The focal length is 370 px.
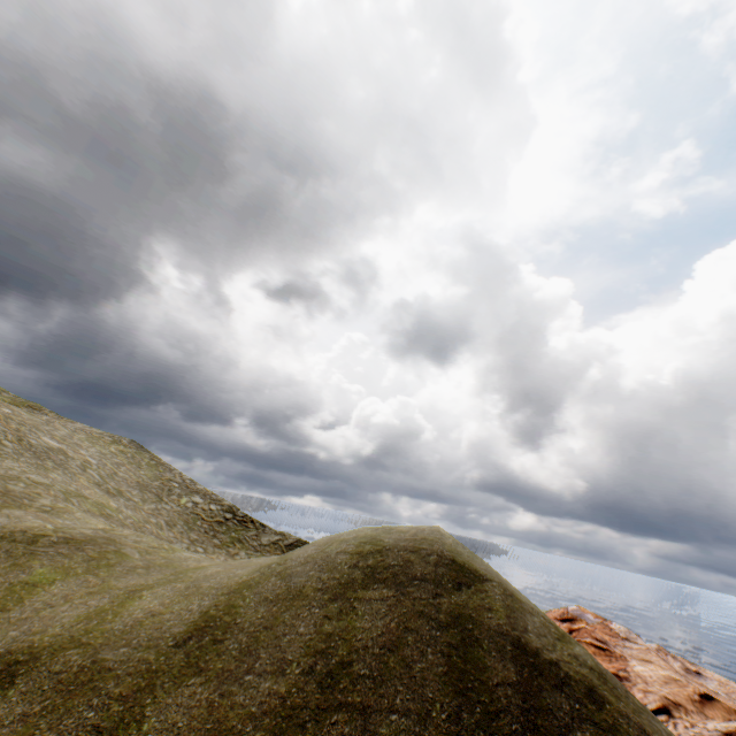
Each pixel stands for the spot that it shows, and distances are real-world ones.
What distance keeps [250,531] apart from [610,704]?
104 ft

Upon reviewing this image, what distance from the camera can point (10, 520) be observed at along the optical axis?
13750 mm

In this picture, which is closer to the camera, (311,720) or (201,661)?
(311,720)

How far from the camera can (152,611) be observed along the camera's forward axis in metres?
9.47

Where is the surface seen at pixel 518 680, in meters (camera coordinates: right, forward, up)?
(3.22, 7.89, -6.70)

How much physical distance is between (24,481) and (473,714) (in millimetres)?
22101

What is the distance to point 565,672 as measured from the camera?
851 centimetres

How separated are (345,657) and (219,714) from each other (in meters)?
2.56

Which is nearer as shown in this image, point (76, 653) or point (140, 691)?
point (140, 691)

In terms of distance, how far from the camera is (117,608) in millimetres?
9641

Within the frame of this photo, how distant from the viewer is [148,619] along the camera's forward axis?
9148 mm

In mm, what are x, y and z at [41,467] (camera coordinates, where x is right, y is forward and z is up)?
(-19408, 21906, -5922)

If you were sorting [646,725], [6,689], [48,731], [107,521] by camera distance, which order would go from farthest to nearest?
[107,521], [646,725], [6,689], [48,731]

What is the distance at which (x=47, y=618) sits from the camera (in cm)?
932

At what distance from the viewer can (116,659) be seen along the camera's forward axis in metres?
7.84

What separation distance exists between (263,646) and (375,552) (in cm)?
419

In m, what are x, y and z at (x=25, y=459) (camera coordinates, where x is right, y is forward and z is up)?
(-19.96, 21.47, -5.33)

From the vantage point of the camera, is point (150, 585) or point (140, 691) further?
point (150, 585)

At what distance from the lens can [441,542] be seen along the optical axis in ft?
40.9

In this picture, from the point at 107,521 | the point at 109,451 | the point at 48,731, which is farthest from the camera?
the point at 109,451

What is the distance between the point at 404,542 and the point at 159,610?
23.5 ft

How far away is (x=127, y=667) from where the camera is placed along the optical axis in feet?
25.0

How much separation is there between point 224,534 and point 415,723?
30.2 m
